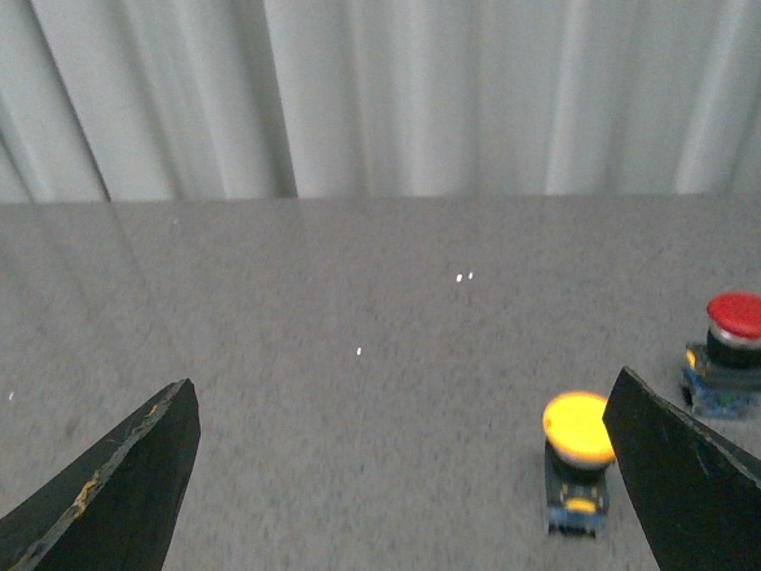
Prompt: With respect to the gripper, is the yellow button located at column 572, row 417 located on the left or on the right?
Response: right

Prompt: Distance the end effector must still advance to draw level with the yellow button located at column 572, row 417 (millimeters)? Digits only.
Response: 103

